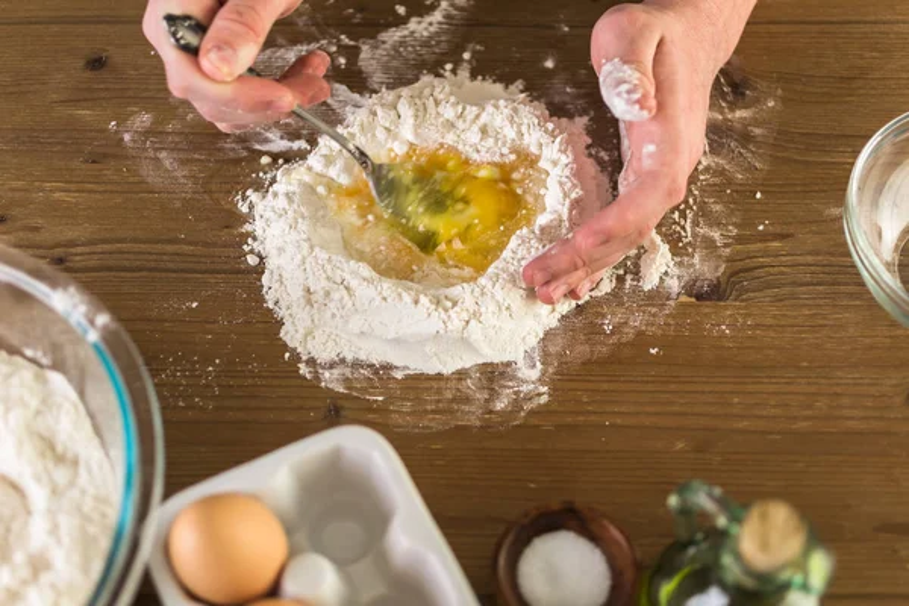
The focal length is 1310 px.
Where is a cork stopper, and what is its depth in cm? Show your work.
Location: (771, 537)
Endpoints: (753, 570), (788, 503)
Apparent span = √((788 - 753)² + (570 - 503)²) = 76 px
Actual span ≈ 2.8 cm
Depth = focal length × actual span / apparent span = 1310 × 2.8 / 76 = 48.3 cm
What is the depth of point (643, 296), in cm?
68.2
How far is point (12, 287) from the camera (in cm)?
62.0
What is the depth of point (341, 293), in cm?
67.4
